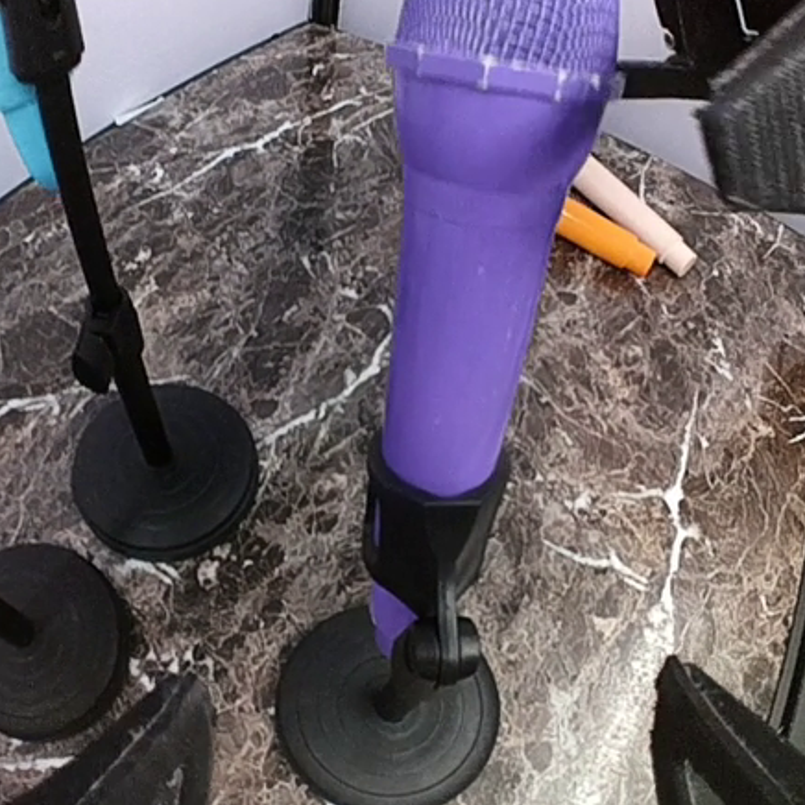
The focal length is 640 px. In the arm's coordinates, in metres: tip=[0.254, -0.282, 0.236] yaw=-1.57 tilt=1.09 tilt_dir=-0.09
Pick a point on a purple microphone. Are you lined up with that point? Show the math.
Purple microphone: at (490, 242)
Spot straight below the gripper: (358, 766)
Error right in the picture ≈ 0.009 m
Error up in the picture ≈ 0.085 m
Picture right, in the arm's axes = (cos(yaw), sin(yaw)) = (cos(-1.57), sin(-1.57)) = (0.001, -1.000)
Picture up, in the arm's axes = (-sin(yaw), cos(yaw)) = (1.000, 0.001)
Move = error right · picture right + error up · picture up = 0.009 · (0.001, -1.000) + 0.085 · (1.000, 0.001) = (0.085, -0.009) m
Goal = tip + move = (0.254, -0.282) + (0.085, -0.009) = (0.339, -0.291) m
Length of the move = √(0.085² + (-0.009)²) = 0.085 m
Lined up (within 0.02 m)? 0.085 ≥ 0.02, so no
